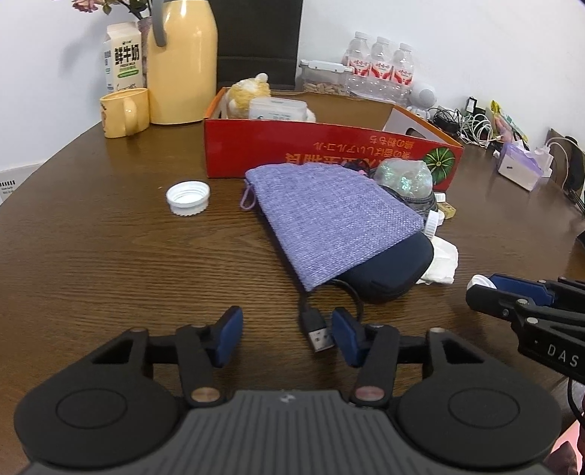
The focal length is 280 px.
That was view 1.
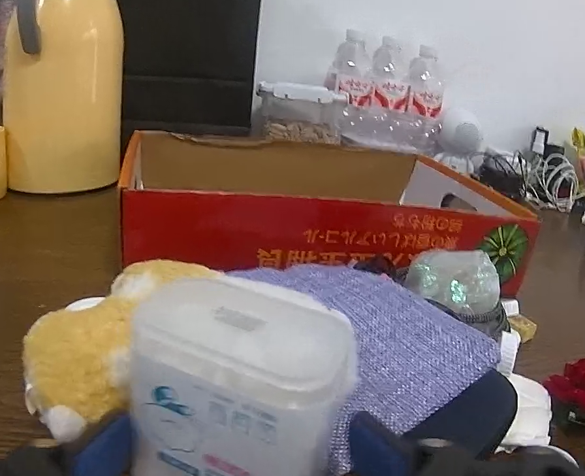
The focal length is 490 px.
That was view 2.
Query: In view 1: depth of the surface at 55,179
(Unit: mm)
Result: roughly 293 mm
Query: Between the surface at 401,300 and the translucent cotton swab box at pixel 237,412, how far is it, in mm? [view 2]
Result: roughly 140 mm
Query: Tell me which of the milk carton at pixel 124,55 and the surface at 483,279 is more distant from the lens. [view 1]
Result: the milk carton at pixel 124,55
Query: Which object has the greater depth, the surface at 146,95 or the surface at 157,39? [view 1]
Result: the surface at 146,95
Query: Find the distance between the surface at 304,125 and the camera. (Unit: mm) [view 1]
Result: roughly 278 mm
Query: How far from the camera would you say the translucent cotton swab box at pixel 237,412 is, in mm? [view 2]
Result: roughly 122 mm
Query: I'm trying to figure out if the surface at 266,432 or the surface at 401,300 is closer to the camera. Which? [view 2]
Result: the surface at 266,432
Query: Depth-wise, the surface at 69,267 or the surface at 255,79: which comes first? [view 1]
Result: the surface at 69,267
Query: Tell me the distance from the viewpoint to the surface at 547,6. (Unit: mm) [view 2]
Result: roughly 787 mm
